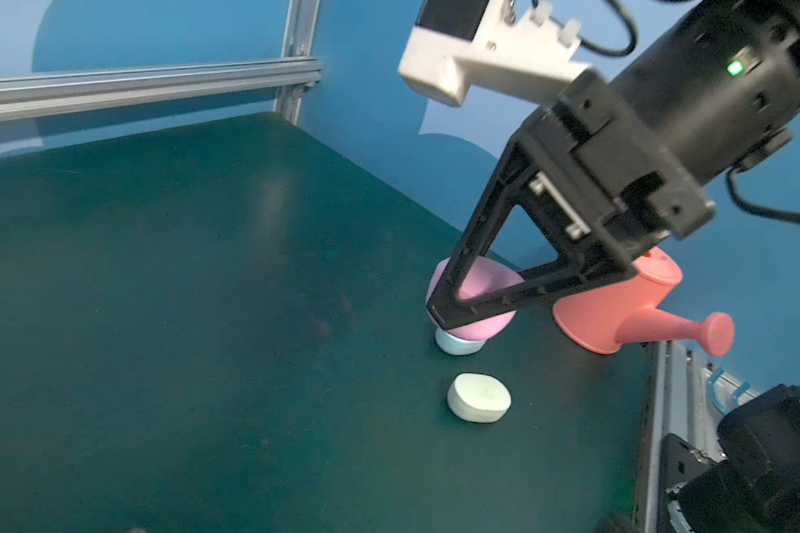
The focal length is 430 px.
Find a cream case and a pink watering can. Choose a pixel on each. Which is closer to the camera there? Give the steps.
Cream case: pixel (479, 398), depth ≈ 40.0 cm
Pink watering can: pixel (623, 318), depth ≈ 50.5 cm
Depths: 40.0 < 50.5
Closer: cream case
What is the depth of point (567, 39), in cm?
17.4
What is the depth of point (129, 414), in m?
0.32
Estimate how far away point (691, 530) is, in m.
0.38
